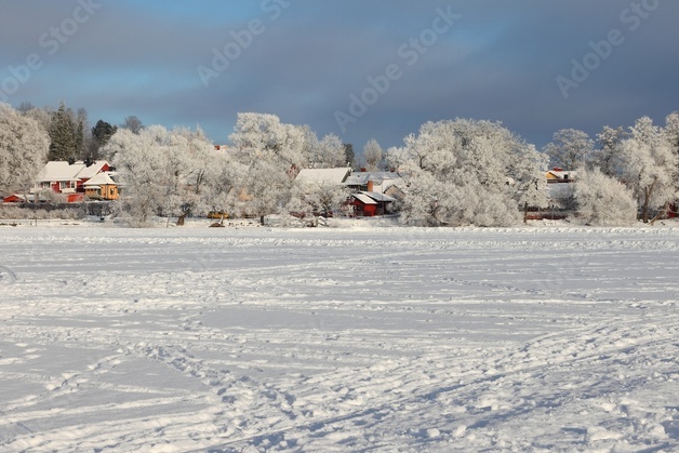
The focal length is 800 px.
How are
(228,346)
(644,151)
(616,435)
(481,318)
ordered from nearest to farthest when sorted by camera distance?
(616,435) < (228,346) < (481,318) < (644,151)

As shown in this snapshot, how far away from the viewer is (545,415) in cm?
819

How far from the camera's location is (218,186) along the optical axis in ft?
233

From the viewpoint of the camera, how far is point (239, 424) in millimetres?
8031

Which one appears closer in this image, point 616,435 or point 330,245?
point 616,435

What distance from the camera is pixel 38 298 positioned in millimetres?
18432

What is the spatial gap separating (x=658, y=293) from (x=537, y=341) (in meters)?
7.56

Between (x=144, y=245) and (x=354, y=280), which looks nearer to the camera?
(x=354, y=280)

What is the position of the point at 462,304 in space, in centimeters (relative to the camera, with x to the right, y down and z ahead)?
(265, 169, 1724)

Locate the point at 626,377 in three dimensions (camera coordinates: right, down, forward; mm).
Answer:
(3585, 1894, 9986)

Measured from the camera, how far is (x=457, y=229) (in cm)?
5730

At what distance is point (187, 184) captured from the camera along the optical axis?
2827 inches

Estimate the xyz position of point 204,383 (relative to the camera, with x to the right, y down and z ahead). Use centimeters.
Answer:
(-169, 197, 991)

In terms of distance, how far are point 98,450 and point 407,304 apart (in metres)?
10.7

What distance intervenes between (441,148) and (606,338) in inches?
2375

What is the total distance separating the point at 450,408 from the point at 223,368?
3577 mm

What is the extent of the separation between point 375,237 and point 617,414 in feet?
129

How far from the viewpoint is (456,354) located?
11.7m

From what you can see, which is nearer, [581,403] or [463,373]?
[581,403]

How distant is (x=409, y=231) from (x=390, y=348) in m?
42.2

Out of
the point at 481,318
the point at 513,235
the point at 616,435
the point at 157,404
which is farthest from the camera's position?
the point at 513,235

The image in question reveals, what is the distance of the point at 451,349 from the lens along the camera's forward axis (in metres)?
12.1

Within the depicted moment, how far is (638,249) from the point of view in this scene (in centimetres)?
3459
